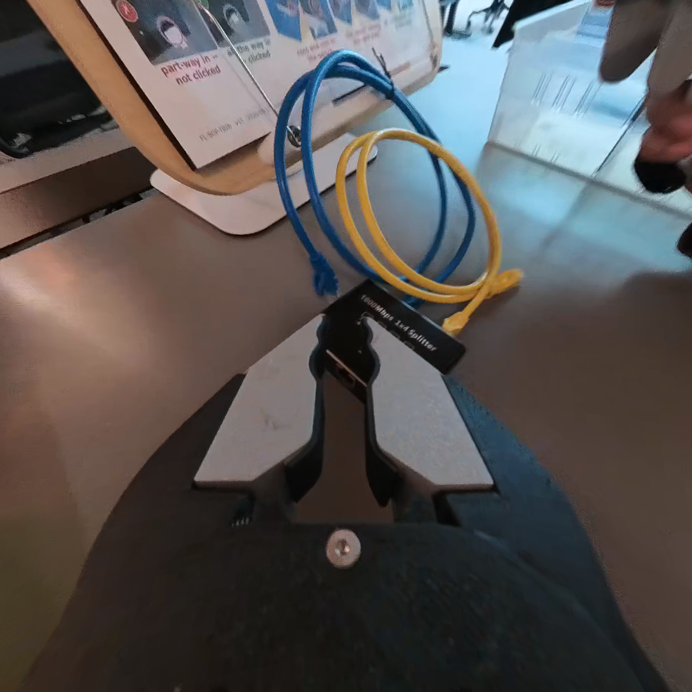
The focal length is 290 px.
From where the picture was taken, the surface at (265,297) is about 9.1 inches away.
From where the picture was taken, the surface at (260,471) is about 2.6 inches away.
From where the picture was taken, the surface at (71,101) is about 46.1 inches away.
From where the picture was taken, the surface at (470,158) is about 13.9 inches away.
From where the picture was taken, the surface at (462,73) is about 20.2 inches away.
From where the picture was taken, the surface at (20,232) is about 10.6 inches away.
The straight-line distance between the surface at (462,73) and the surface at (265,297) is 23.2 inches.
